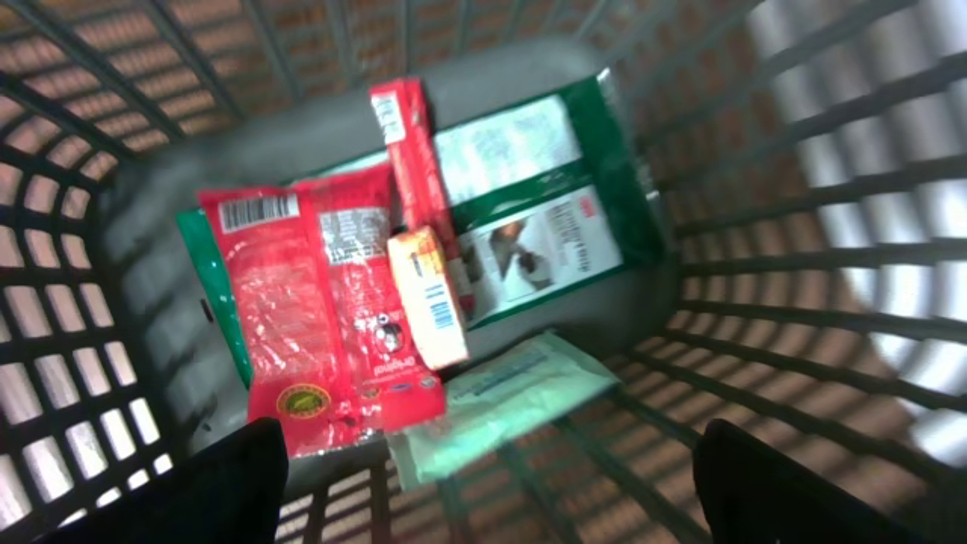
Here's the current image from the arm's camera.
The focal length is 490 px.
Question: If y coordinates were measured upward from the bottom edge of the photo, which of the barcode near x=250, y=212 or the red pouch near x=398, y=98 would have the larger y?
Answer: the red pouch

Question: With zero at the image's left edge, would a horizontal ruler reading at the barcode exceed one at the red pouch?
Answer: no

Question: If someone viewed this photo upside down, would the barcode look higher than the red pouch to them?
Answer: yes

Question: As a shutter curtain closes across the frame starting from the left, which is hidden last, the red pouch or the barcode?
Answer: the red pouch

